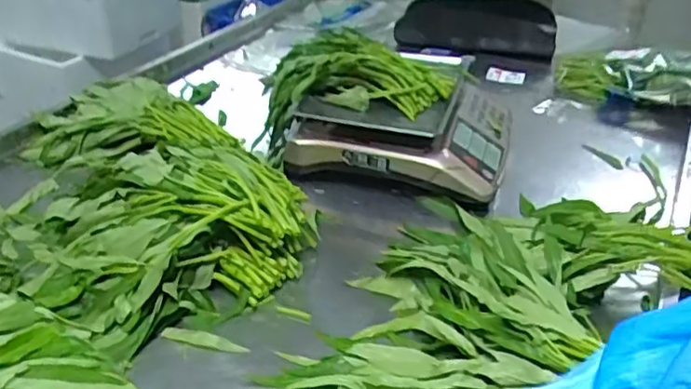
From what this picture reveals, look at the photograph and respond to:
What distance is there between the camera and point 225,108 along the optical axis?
4.047ft

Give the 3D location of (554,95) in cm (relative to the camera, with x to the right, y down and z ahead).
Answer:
(45.7, -21.7, 139.6)

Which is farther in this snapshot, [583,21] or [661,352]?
[583,21]

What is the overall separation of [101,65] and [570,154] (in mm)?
1297

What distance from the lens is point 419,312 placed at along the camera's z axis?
788 millimetres

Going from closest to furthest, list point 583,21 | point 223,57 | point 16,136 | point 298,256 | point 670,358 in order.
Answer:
point 670,358 < point 298,256 < point 16,136 < point 223,57 < point 583,21

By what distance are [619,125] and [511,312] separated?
0.783 meters

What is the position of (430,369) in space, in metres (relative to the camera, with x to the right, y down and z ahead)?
(0.090, 0.184, 0.671)

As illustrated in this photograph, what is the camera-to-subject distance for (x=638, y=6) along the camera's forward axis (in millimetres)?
2330

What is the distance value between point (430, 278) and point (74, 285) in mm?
435

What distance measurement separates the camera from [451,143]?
0.995m

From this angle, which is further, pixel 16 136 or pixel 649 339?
pixel 16 136

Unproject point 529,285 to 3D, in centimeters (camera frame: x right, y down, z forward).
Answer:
(21.6, 10.7, 75.1)

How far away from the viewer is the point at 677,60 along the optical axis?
1322mm

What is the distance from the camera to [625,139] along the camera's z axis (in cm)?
126.8

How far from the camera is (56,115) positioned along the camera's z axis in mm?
1080

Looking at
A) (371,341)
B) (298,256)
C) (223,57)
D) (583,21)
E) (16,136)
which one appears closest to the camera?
(371,341)

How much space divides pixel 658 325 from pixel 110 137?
88.8 centimetres

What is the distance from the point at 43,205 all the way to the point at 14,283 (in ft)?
0.464

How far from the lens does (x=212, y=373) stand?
0.704 meters

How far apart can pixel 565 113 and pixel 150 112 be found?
0.839 metres

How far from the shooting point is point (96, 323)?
0.754m

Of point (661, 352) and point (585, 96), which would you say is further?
point (585, 96)
